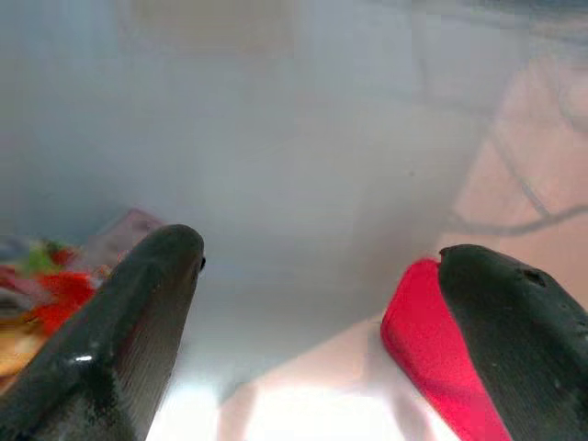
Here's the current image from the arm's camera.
400 mm — is the point at (582, 215) closer than that to the camera? Reply YES or NO. -> YES
Is the point at (368, 121) less than 460 mm from the camera? Reply YES or NO. -> YES
Estimate the distance between the camera and the point at (504, 94). In mm, please. Reply in plain English. -> The depth of the point at (504, 94) is 198 mm.
Find the real distance, not the image one, between the point at (514, 52) and the point at (582, 215). In mm, please. Reply in plain English. -> The direct distance between the point at (514, 52) and the point at (582, 215) works out to 93 mm.
Of the point at (536, 68) and the point at (361, 334), which sits deeper in the scene? Reply in plain English. -> Between the point at (536, 68) and the point at (361, 334), the more distant from the lens is the point at (361, 334).
distance from camera to the point at (514, 52)? In mm, please. Reply in plain English. -> Relative to the camera, the point at (514, 52) sits at a depth of 190 mm.
Give me the depth of the point at (547, 351). In mm, please. Reply in plain English. -> In camera coordinates, the point at (547, 351) has a depth of 62 mm.
